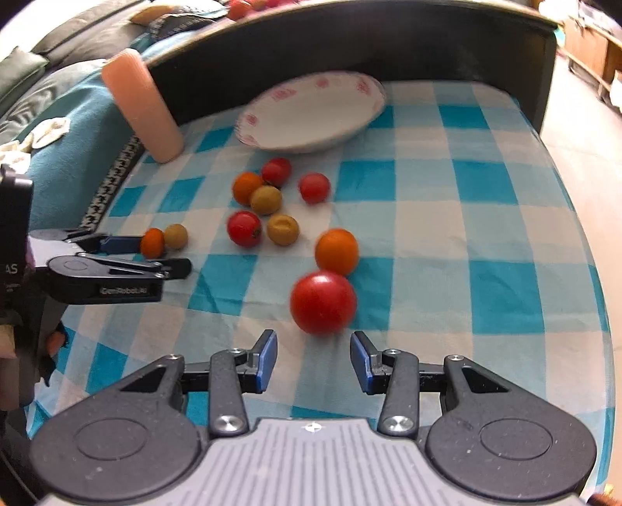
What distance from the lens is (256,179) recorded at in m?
0.263

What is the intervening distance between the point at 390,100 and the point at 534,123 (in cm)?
24.2

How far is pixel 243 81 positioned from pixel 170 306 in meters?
0.343

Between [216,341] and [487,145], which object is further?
[487,145]

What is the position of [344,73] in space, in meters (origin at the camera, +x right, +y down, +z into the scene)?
(0.044, -0.267, 0.326)

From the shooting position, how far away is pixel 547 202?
0.191 metres

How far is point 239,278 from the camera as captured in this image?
0.237 meters

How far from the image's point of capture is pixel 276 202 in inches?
10.02

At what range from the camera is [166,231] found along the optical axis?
0.264 m

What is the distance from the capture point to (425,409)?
14.5cm

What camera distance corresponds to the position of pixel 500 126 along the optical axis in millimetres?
251

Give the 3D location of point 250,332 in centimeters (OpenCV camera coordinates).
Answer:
(-4.5, 4.7, 20.9)

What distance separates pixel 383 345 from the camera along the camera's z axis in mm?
179

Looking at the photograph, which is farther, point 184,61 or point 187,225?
point 184,61

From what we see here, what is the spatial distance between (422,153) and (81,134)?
0.457 meters

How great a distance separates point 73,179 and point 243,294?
31.8 cm

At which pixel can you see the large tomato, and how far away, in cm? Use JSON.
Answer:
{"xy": [323, 302], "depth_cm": 16.8}

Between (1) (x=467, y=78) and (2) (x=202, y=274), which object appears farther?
(1) (x=467, y=78)
